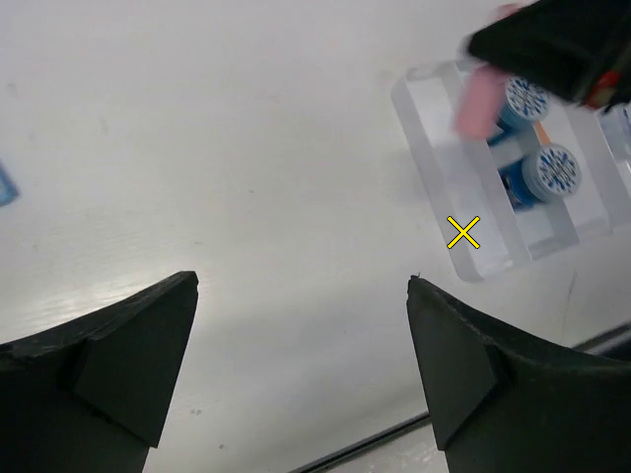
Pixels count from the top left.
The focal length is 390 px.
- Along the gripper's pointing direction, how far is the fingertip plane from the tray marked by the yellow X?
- 8.8 in from the fingertips.
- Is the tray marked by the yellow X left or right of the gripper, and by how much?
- That's 7.2 in right.
